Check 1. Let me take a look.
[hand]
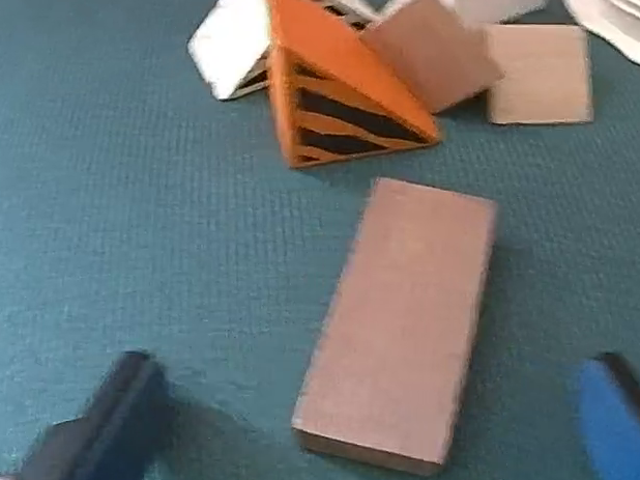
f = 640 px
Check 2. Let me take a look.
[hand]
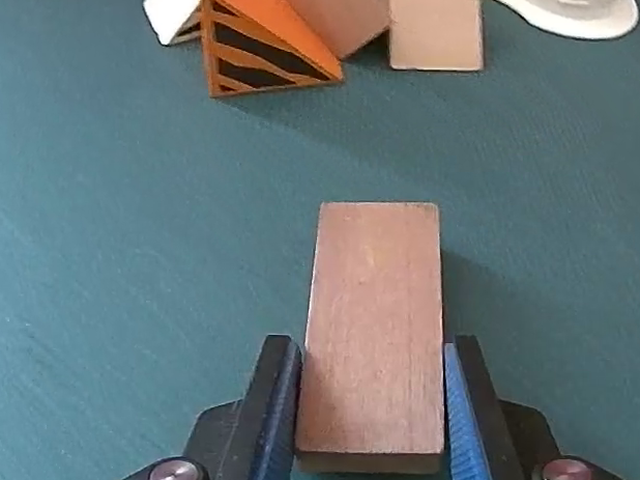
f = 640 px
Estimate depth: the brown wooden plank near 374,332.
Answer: Roughly 12.0 cm.
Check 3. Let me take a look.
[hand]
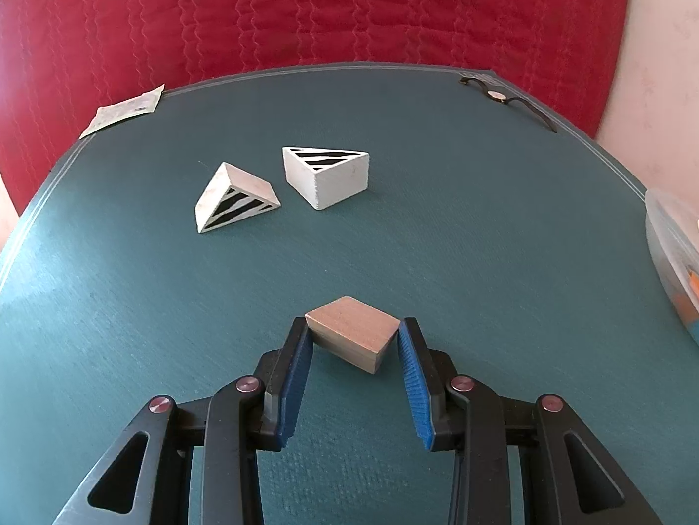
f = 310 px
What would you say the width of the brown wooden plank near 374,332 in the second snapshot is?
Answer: Roughly 2.7 cm.
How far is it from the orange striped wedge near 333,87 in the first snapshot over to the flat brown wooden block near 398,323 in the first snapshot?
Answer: Roughly 5.4 cm.
